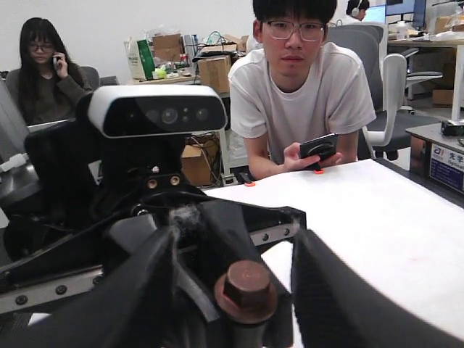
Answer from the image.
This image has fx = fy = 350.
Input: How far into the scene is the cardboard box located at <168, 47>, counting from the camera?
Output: Its depth is about 285.1 cm.
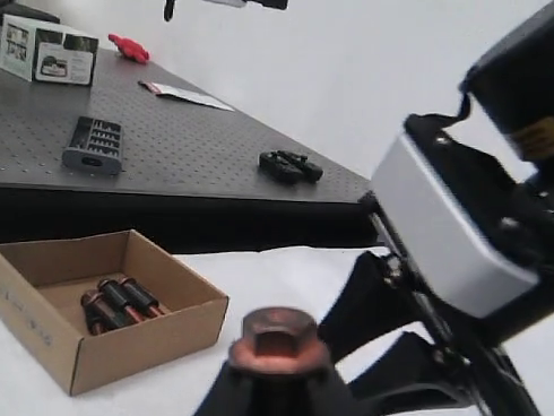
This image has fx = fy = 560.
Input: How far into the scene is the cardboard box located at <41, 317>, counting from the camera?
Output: Its depth is about 40.5 cm.
